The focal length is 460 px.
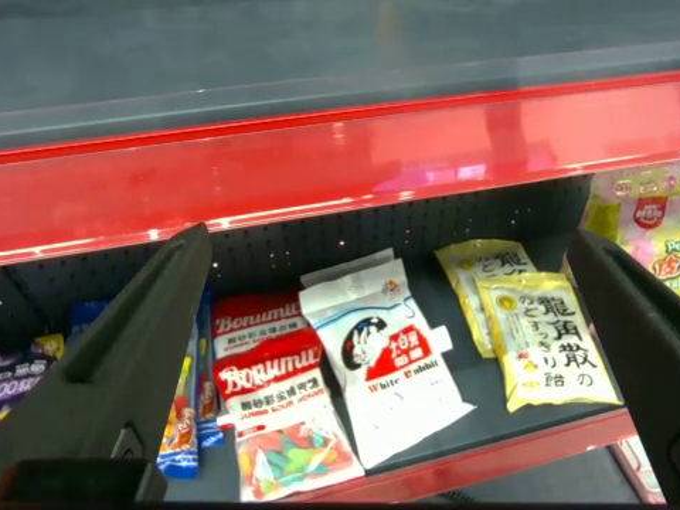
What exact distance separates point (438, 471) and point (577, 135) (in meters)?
0.418

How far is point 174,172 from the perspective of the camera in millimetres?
177

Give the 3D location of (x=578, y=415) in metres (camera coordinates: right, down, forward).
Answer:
(0.276, 0.186, 0.525)

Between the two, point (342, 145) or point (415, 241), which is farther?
point (415, 241)

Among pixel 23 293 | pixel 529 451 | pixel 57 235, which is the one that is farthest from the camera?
pixel 23 293

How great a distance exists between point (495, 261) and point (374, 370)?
0.843ft

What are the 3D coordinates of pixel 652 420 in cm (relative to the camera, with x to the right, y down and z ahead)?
(6.4, 3.4, 9.2)

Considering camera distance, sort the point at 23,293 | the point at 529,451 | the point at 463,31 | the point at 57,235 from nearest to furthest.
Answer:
1. the point at 57,235
2. the point at 463,31
3. the point at 529,451
4. the point at 23,293

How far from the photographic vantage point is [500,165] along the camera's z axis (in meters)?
0.200

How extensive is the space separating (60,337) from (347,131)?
1.829 ft

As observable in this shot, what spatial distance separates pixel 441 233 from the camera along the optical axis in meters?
0.677

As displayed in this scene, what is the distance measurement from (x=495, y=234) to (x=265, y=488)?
0.467m

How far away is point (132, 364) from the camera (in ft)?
0.284

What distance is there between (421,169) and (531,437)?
1.453 feet

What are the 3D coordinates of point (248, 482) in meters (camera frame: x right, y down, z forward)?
(-0.093, 0.233, 0.478)

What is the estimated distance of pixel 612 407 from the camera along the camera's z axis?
531mm

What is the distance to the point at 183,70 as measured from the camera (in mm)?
208

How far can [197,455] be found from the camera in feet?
1.598

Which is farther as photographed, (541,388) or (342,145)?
(541,388)

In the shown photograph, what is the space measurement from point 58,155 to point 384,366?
426mm

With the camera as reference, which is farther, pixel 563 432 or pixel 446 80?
pixel 563 432

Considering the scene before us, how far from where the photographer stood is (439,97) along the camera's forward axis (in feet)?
0.613

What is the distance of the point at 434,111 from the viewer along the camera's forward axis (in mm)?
186
